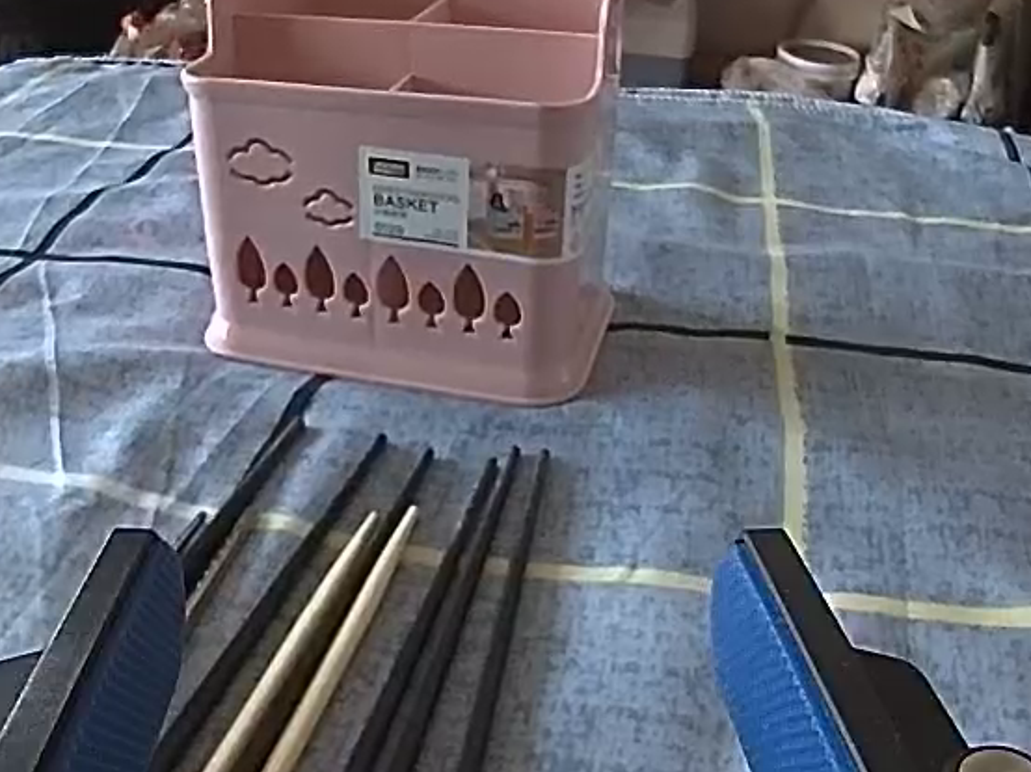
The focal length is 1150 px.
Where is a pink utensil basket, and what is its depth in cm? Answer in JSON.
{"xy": [401, 123], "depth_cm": 37.0}
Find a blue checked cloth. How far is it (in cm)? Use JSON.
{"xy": [886, 333], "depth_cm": 43.0}
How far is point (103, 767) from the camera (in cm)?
8.9
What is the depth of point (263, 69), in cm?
42.6
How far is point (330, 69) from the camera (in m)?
0.419
